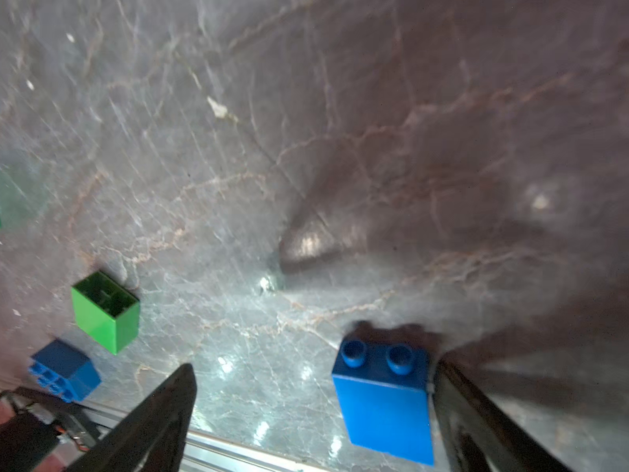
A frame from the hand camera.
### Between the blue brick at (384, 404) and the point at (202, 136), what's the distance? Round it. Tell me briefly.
Going straight from the blue brick at (384, 404) to the point at (202, 136) covers 11 cm.

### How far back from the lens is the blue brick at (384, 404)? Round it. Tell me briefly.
Seen from the camera, the blue brick at (384, 404) lies at a depth of 10 cm.

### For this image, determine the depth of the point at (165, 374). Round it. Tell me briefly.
From where the picture was taken, the point at (165, 374) is about 19 cm away.

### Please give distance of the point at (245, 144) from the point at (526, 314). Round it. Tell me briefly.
The point at (526, 314) lies at a distance from the point at (245, 144) of about 10 cm.

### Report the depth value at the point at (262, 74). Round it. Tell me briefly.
The range from the camera to the point at (262, 74) is 7 cm.

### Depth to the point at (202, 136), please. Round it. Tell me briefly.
Measured from the camera, the point at (202, 136) is 9 cm away.

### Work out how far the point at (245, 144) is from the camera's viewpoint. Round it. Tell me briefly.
In camera coordinates, the point at (245, 144) has a depth of 8 cm.

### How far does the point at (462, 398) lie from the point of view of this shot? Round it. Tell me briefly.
From where the picture was taken, the point at (462, 398) is about 8 cm away.

